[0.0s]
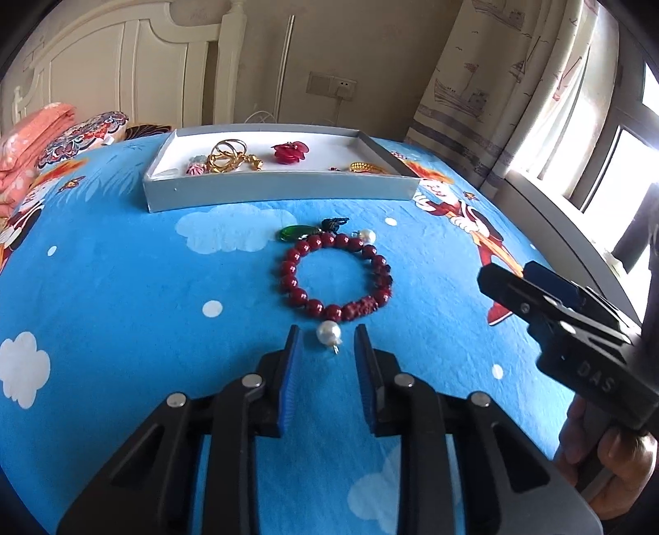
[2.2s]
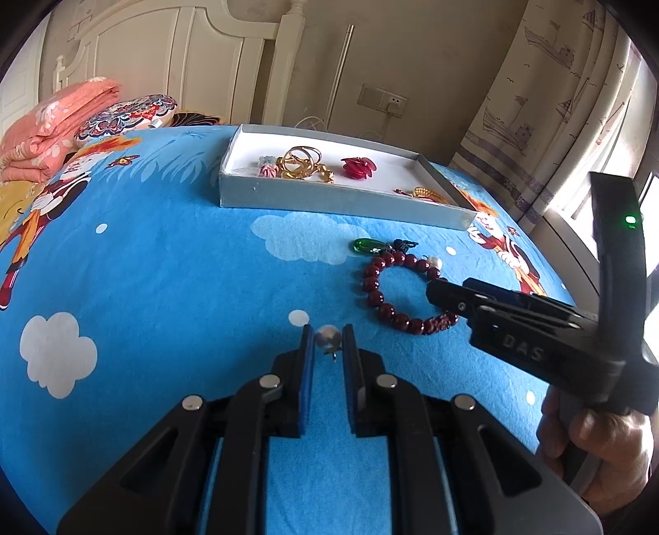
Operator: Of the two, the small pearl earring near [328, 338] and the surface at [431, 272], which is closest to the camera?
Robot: the small pearl earring near [328, 338]
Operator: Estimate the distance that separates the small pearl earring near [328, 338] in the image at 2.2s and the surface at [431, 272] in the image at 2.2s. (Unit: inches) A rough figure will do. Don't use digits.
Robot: five inches
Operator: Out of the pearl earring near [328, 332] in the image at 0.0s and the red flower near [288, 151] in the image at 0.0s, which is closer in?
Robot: the pearl earring
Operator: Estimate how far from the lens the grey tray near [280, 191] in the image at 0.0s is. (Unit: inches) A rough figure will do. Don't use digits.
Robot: nine inches
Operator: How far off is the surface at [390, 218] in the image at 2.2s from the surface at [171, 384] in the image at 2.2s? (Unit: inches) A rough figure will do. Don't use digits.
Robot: nine inches
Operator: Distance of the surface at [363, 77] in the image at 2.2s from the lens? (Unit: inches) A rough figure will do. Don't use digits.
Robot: twenty-eight inches
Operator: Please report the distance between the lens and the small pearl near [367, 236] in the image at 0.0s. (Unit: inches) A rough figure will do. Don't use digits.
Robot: eight inches
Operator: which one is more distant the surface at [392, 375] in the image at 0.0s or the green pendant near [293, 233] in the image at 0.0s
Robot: the green pendant near [293, 233] in the image at 0.0s
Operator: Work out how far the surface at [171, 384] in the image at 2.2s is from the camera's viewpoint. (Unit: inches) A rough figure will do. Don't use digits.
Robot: four inches
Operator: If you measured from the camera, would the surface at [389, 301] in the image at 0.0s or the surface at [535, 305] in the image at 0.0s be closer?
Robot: the surface at [535, 305] in the image at 0.0s
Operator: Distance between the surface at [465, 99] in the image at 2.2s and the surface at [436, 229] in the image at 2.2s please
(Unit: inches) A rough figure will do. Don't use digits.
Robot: thirty-four inches
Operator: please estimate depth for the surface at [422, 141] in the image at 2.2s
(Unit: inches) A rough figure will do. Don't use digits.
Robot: thirty-four inches
